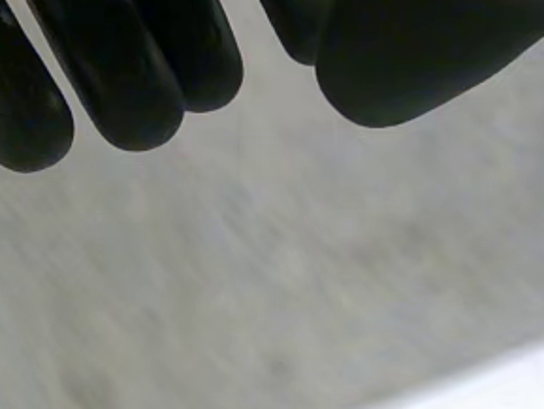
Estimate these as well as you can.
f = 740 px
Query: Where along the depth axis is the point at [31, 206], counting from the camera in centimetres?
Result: From where the picture was taken, the point at [31, 206] is about 61.0 centimeters away.
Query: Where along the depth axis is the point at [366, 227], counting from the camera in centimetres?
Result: From where the picture was taken, the point at [366, 227] is about 77.3 centimeters away.
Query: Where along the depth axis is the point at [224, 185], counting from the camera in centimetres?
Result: From where the picture was taken, the point at [224, 185] is about 69.6 centimeters away.
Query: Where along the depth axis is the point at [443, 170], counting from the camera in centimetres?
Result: From where the picture was taken, the point at [443, 170] is about 82.3 centimeters away.
